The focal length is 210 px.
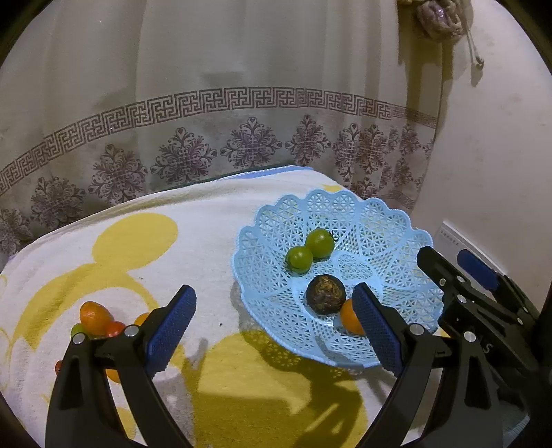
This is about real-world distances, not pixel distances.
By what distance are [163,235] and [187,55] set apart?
0.328 metres

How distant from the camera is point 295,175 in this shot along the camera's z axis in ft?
1.377

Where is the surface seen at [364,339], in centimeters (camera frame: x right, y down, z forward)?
(7.9, 9.8, 15.5)

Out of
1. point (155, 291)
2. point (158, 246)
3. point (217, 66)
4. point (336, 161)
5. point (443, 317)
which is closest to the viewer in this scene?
point (443, 317)

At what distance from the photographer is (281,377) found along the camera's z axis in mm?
147

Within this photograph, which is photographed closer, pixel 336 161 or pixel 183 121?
pixel 183 121

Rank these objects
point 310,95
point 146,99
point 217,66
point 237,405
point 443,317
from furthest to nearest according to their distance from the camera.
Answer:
point 310,95
point 217,66
point 146,99
point 237,405
point 443,317

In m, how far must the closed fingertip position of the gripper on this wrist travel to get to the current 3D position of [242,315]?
0.087

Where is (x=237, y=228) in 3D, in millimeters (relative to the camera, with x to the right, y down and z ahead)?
(-49, 2, 288)

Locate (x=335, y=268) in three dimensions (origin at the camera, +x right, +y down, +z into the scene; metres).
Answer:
(0.071, 0.048, 0.234)

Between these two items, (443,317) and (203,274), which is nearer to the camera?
(443,317)

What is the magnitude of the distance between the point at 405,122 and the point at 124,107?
932 millimetres

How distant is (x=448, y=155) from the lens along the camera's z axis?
24.66 inches

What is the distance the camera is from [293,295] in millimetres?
210

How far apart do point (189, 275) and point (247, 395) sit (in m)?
0.146

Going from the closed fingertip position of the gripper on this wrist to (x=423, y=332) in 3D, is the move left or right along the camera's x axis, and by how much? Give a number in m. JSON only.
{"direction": "right", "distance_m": 0.060}

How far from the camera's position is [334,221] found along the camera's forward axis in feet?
0.890

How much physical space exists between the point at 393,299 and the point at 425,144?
0.807 m

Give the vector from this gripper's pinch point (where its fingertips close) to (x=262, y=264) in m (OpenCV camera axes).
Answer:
(-0.011, 0.003, 0.082)

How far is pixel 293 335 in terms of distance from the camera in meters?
0.143

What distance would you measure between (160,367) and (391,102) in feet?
2.111

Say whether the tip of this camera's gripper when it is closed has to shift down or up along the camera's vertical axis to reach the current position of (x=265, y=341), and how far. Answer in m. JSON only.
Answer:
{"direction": "down", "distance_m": 0.069}

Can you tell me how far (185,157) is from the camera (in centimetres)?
39.8

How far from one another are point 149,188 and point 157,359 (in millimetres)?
422

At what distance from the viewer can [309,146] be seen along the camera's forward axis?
0.537 meters

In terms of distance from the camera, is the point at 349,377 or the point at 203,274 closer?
the point at 349,377

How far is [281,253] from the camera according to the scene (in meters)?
0.241
